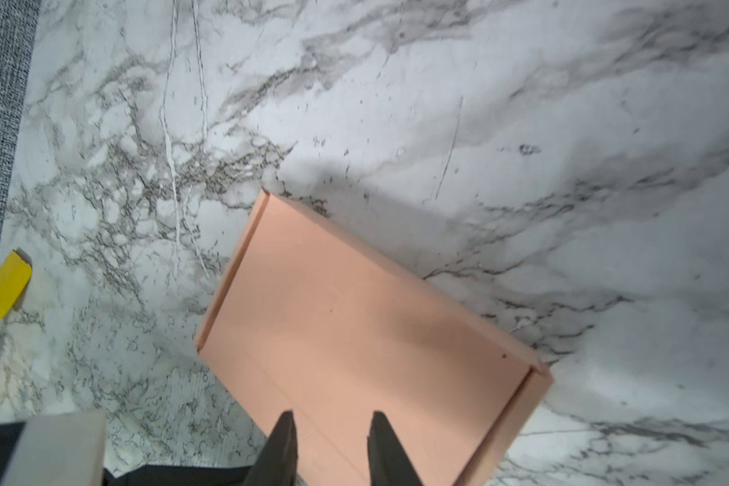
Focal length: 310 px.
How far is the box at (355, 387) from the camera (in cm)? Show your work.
True span ≈ 15.8 cm
Edges: (214, 297), (490, 474)
Span in pixels = √((490 - 214)² + (474 - 297)²) = 328 px
Depth = focal length × true span / span in pixels = 310 × 15.8 / 328 = 14.9 cm
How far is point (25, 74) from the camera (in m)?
0.489
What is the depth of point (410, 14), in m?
0.189
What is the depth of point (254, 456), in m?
0.217
